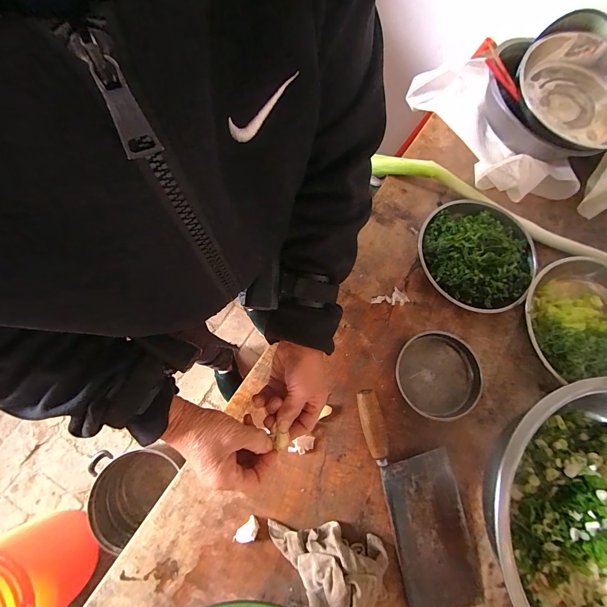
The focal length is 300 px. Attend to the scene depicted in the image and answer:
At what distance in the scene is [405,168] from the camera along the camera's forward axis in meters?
0.560

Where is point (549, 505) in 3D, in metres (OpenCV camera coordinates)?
(0.321, 0.264, 0.390)

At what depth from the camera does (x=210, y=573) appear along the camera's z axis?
1.284 feet

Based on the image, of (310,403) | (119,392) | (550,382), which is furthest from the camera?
(550,382)

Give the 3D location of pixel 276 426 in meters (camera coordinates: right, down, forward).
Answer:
(-0.030, 0.136, 0.331)

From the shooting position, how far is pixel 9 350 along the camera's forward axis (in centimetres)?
22.4

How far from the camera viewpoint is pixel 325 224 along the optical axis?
296 mm

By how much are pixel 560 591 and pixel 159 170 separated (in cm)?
63.8

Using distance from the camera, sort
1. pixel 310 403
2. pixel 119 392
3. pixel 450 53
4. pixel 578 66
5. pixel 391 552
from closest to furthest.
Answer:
pixel 119 392 < pixel 310 403 < pixel 391 552 < pixel 578 66 < pixel 450 53

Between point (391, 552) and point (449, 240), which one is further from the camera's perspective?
point (449, 240)

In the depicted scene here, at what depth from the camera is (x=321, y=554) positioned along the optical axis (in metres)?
0.379

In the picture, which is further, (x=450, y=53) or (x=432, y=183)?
(x=450, y=53)

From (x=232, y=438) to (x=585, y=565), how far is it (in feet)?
1.537

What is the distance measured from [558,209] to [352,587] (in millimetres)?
705

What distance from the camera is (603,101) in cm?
53.6

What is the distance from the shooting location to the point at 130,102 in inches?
4.88

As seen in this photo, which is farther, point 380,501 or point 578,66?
point 578,66

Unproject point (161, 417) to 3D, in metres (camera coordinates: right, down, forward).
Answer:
(-0.132, 0.106, 0.279)

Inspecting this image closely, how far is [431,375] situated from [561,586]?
295mm

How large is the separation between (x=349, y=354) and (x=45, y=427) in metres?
1.151

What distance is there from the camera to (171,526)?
410 mm

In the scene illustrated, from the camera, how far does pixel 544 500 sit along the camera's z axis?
15.55 inches

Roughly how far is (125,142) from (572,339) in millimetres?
615
